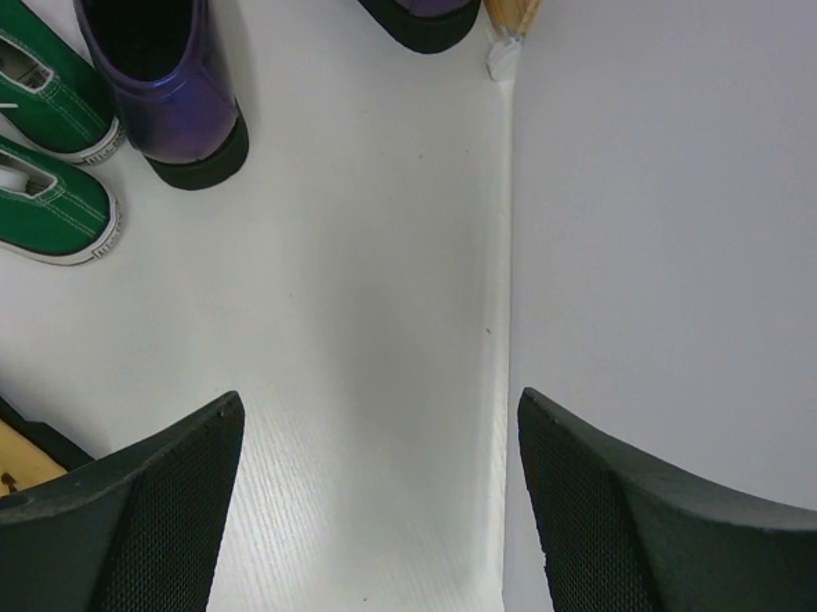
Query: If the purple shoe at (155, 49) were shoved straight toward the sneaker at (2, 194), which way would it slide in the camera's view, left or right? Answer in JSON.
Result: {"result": "left"}
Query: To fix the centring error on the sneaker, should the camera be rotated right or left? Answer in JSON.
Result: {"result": "left"}
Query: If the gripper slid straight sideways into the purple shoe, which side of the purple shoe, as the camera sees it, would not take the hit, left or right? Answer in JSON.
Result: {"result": "left"}
